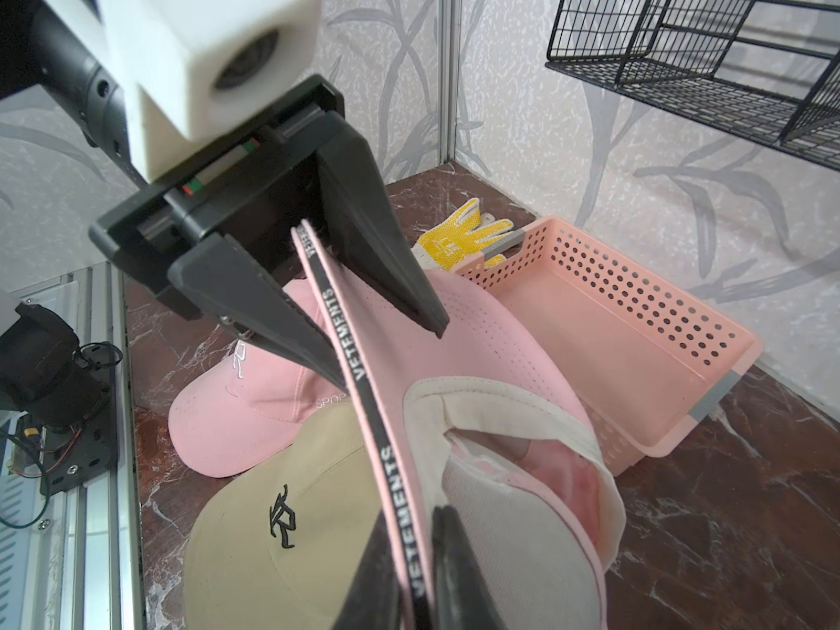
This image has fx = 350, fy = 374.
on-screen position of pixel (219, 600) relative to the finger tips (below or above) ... below
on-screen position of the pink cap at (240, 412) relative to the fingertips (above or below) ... above
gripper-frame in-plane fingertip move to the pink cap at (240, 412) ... left: 20.1 centimeters and down: 18.1 centimeters
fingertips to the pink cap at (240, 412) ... 36.8 centimeters
